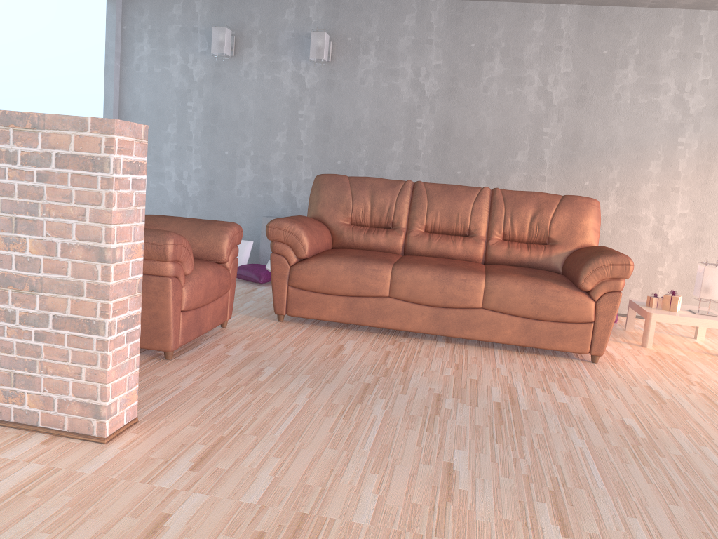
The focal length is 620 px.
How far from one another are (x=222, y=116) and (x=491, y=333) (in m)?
3.31

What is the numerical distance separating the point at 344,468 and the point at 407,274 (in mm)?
1840

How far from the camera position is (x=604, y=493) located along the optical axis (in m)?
2.03

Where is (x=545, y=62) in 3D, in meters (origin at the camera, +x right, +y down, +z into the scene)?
(1.53, -1.69, 5.08)

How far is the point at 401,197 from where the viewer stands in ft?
14.6

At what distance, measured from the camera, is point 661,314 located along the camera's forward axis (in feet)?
13.4

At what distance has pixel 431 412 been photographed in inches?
103

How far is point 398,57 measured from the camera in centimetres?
529

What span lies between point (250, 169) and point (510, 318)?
9.78 feet

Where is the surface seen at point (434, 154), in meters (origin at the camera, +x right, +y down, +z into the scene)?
(0.65, -0.98, 5.34)

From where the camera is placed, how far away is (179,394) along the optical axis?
101 inches

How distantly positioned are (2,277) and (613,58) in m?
4.68

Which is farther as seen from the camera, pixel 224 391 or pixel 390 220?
pixel 390 220

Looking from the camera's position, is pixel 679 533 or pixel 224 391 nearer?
pixel 679 533

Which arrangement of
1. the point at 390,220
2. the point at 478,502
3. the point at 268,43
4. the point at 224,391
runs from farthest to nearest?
the point at 268,43 → the point at 390,220 → the point at 224,391 → the point at 478,502

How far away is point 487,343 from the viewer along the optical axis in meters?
3.88

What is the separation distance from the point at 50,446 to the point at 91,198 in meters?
0.81

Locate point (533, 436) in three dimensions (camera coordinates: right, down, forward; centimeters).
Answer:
(69, 66, 246)

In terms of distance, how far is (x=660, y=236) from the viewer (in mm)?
5093

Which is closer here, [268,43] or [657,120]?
[657,120]

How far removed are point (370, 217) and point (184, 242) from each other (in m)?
1.80

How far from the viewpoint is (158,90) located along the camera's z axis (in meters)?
5.71

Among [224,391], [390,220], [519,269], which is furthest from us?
[390,220]
